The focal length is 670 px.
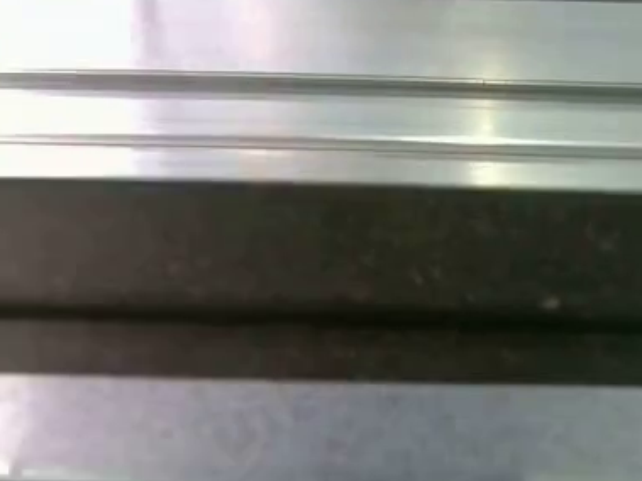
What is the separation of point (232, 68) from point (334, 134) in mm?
41

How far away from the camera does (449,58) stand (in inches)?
9.49

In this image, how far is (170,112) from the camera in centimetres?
22.5

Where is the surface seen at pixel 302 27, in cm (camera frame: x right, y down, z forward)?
(-0.7, -7.2, 23.7)

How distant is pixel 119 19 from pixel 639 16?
0.18 metres

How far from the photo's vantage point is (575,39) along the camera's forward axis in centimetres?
24.8

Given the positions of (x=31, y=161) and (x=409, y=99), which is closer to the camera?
(x=31, y=161)

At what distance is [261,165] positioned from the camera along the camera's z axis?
0.23 meters

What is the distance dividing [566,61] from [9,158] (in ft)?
0.63

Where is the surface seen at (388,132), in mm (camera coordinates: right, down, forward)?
(22, -35, 233)

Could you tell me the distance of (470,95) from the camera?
240 mm

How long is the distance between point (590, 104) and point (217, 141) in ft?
0.42

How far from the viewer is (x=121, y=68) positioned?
22.6 centimetres

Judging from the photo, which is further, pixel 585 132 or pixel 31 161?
pixel 585 132

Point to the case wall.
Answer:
(239,268)

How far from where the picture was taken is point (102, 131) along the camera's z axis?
22.1 cm

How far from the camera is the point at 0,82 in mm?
221
